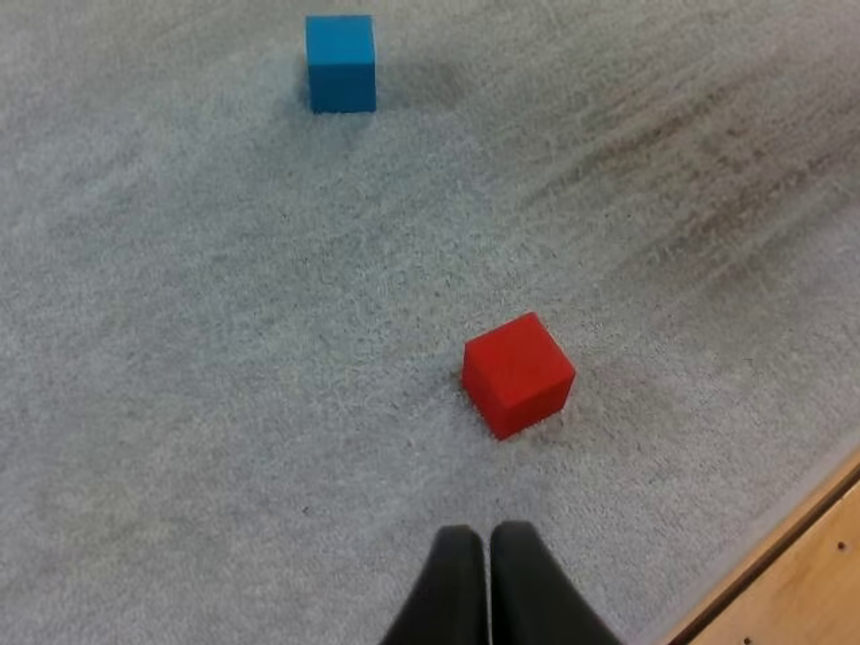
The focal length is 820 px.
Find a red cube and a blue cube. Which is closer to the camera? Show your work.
Red cube: pixel (518, 376), depth ≈ 38.6 cm
Blue cube: pixel (339, 61), depth ≈ 48.4 cm
Depths: 38.6 < 48.4
Closer: red cube
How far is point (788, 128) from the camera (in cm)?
52.6
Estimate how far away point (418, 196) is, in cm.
48.7
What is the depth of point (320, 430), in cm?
41.1
